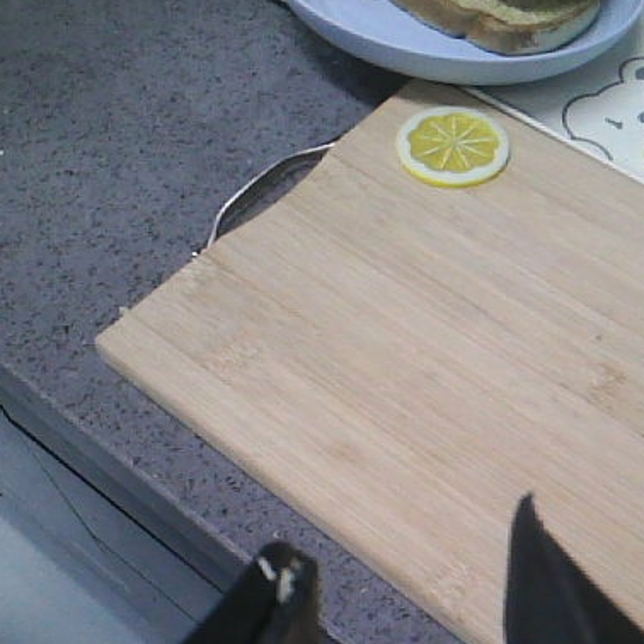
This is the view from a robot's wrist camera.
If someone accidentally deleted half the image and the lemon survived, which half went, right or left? left
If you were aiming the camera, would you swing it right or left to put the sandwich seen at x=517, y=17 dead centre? right
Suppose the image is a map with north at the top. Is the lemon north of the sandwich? no
